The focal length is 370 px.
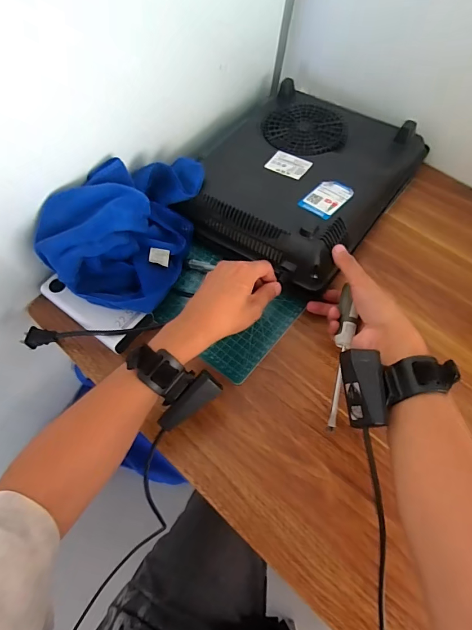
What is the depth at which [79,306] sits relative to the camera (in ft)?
1.547

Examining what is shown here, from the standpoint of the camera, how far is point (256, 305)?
40.0 centimetres

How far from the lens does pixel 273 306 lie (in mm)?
496

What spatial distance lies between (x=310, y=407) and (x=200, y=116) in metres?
0.470

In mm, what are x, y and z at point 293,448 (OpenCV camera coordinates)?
(64, 150, 404)

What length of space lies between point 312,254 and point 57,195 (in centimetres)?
29.9

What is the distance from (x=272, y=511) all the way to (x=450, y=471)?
0.590 feet

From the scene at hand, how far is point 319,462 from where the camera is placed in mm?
396

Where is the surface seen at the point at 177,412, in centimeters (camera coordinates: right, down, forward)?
(-5.9, 9.9, 36.7)

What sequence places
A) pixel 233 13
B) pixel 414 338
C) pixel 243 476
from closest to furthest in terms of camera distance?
pixel 414 338
pixel 243 476
pixel 233 13

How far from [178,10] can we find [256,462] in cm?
58.3

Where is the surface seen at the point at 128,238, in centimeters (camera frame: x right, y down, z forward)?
(-12.9, -8.9, 44.6)

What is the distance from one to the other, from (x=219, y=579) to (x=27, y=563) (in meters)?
0.300

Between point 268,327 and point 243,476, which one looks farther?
point 268,327

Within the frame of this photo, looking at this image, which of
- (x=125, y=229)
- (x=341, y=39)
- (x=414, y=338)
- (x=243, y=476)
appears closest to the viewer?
(x=414, y=338)

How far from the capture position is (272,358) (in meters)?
0.457

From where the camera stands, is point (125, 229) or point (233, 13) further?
point (233, 13)

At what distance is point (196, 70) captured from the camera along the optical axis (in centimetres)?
56.1

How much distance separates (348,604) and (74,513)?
0.881 feet

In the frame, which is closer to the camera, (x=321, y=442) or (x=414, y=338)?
(x=414, y=338)

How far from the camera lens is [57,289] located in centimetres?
48.4

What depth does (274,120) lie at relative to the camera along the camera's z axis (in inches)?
22.97

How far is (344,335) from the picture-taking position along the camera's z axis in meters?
0.425
